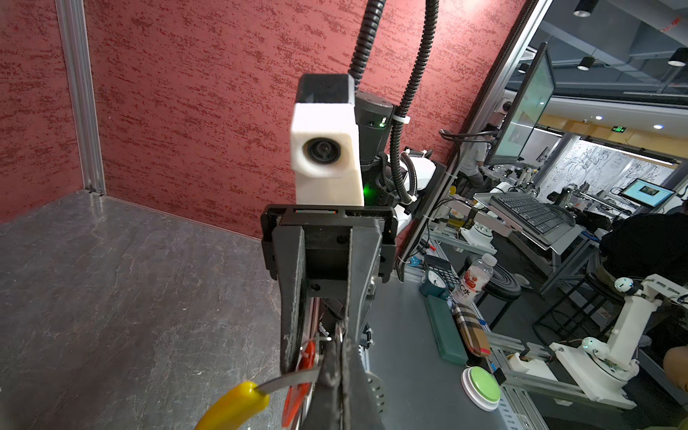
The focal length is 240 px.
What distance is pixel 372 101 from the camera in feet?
0.69

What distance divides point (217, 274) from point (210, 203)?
0.28 meters

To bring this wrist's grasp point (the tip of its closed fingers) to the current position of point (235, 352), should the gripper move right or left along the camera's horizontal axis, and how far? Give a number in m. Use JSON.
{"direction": "left", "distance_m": 0.209}

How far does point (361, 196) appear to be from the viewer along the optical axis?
0.17 m

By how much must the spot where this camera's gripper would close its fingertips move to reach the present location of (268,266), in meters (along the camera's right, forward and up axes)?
(-0.056, 0.095, 0.013)

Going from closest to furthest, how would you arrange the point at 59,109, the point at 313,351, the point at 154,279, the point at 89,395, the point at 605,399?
the point at 313,351
the point at 89,395
the point at 154,279
the point at 59,109
the point at 605,399

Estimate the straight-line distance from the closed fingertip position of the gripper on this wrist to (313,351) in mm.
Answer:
31

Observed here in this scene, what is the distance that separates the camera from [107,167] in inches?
28.93

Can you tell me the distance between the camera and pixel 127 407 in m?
0.36

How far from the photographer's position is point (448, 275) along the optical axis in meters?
0.94

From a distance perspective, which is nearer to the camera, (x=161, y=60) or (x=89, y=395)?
(x=89, y=395)

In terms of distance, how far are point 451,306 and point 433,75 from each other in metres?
0.65

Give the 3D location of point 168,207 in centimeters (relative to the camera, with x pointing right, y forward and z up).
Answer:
(-57.1, 79.9, 2.0)

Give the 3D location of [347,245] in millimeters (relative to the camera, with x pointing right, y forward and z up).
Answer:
(4, 166, -21)

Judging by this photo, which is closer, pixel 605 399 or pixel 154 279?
pixel 154 279

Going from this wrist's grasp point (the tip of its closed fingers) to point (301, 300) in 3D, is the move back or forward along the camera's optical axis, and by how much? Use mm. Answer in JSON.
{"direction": "forward", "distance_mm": 49}

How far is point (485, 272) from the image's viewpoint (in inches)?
29.91

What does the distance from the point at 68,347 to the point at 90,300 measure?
3.62 inches

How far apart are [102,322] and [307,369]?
0.55 m

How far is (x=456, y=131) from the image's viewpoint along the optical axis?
27.57 inches

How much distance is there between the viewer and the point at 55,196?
64.4 centimetres

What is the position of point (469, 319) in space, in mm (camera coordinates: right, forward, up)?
(381, 717, -294)

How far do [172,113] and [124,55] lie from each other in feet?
0.50

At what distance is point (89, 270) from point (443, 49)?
3.093ft

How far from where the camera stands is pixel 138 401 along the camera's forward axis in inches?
14.77

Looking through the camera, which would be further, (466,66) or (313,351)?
(466,66)

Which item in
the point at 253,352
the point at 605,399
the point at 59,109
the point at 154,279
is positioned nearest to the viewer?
the point at 253,352
